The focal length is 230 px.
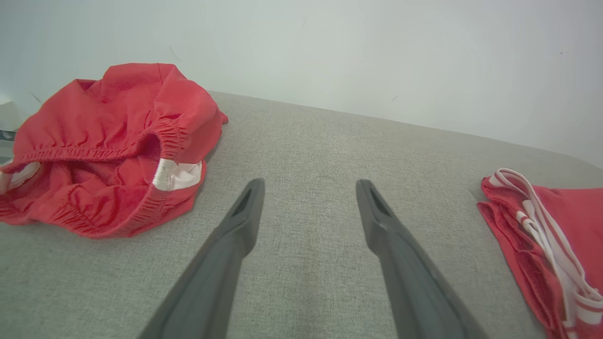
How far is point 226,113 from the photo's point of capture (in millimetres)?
358

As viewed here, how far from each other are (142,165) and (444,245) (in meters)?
0.285

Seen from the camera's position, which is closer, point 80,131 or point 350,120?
point 80,131

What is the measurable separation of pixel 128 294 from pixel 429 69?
0.707 meters

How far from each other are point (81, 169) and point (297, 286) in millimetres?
225

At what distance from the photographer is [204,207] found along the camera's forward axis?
205mm

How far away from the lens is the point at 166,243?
6.98 inches

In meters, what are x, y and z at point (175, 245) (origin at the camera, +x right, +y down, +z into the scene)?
(-0.100, 0.053, 0.177)

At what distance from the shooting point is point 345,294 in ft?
0.551

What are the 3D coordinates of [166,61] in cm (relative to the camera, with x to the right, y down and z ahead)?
(-35.3, -30.6, 57.6)

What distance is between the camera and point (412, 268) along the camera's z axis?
2.57 inches

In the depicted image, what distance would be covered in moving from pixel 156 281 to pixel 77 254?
0.067 meters

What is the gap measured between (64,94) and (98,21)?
19.34 inches

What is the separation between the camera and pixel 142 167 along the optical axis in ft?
0.641

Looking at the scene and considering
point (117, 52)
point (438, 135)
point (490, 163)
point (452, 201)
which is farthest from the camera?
point (117, 52)

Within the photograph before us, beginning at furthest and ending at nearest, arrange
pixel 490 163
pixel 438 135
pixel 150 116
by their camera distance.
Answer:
pixel 438 135
pixel 490 163
pixel 150 116

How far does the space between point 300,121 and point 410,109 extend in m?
0.418

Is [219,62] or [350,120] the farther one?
[219,62]

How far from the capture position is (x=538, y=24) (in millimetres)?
494

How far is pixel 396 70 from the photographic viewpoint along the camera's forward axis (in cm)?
57.2

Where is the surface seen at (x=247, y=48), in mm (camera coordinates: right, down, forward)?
(-134, -324, 555)

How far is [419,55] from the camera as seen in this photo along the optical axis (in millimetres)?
549

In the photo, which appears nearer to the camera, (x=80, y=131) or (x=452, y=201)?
(x=80, y=131)
